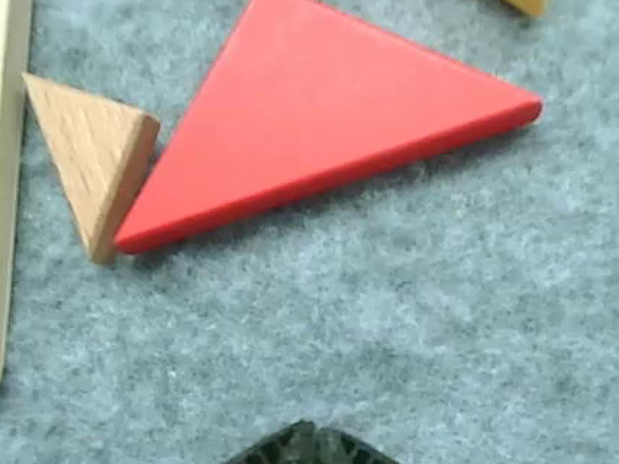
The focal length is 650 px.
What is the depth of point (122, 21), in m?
0.158
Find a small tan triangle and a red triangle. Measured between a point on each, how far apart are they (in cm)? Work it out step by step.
Small tan triangle: pixel (100, 138), depth ≈ 14.2 cm
Red triangle: pixel (315, 102), depth ≈ 13.8 cm
Gap across the image ≈ 4.7 cm
Depth gap = 14.2 - 13.8 = 0.4 cm
Distance = sqrt(gap across the image^2 + depth gap^2) = sqrt(4.7^2 + 0.4^2) = 4.7 cm
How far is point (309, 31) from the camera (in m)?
0.141
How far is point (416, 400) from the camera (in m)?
0.135
